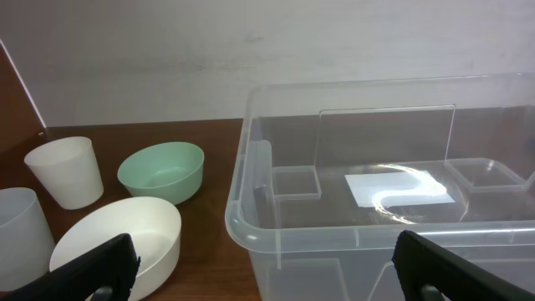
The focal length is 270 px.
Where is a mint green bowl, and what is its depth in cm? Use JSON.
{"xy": [160, 172], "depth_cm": 43.1}
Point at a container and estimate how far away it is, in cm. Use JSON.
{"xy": [355, 174], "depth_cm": 41.1}
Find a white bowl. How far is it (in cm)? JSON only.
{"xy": [144, 216], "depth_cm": 31.5}
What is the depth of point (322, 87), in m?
0.353
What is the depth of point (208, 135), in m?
0.562
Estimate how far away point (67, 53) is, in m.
0.571
